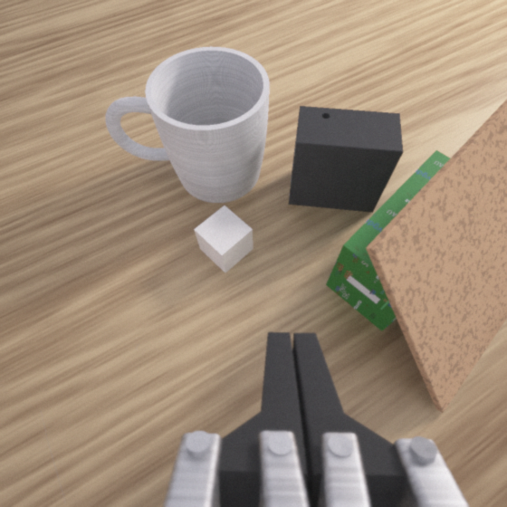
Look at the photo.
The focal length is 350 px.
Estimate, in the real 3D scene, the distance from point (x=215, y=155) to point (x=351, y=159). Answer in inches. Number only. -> 3
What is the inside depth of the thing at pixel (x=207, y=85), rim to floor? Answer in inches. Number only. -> 3
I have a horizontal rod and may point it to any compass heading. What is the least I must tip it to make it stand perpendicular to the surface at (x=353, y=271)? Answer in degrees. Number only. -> 0
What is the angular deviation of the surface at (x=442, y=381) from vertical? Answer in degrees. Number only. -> 41
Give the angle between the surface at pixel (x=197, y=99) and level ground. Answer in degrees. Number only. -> 86
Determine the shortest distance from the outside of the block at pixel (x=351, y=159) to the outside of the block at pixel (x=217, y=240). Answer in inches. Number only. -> 2
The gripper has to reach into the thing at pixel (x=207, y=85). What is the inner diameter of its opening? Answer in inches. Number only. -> 3
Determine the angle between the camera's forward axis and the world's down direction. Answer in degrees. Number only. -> 27
